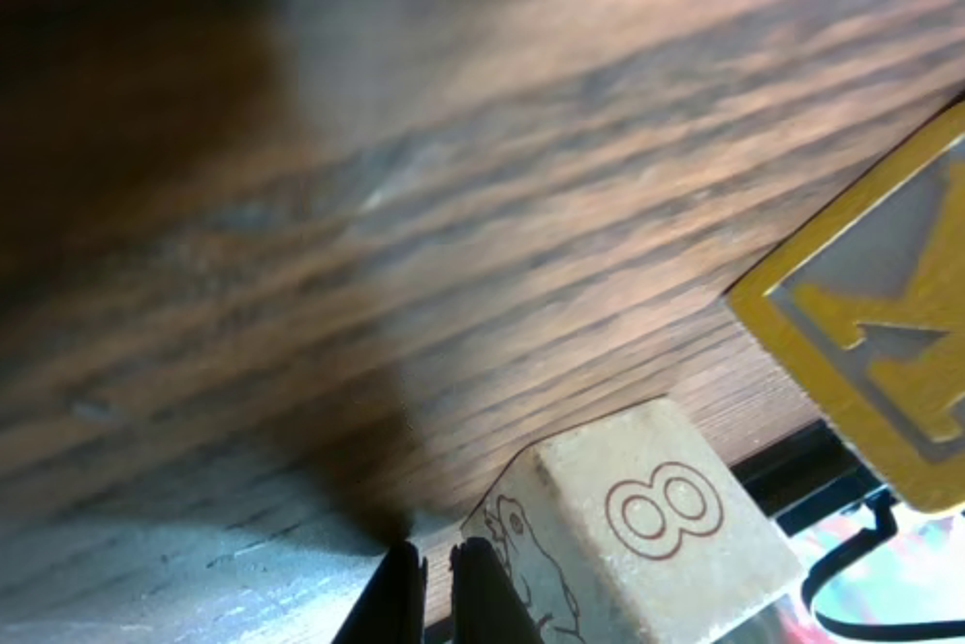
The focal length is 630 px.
Where's the tan block at (644, 551) relative to you, gripper frame, all three ways? Use m.
right by 0.029 m, up by 0.014 m, back by 0.010 m

